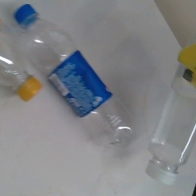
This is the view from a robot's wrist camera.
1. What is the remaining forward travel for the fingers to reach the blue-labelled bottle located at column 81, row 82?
20.7 centimeters
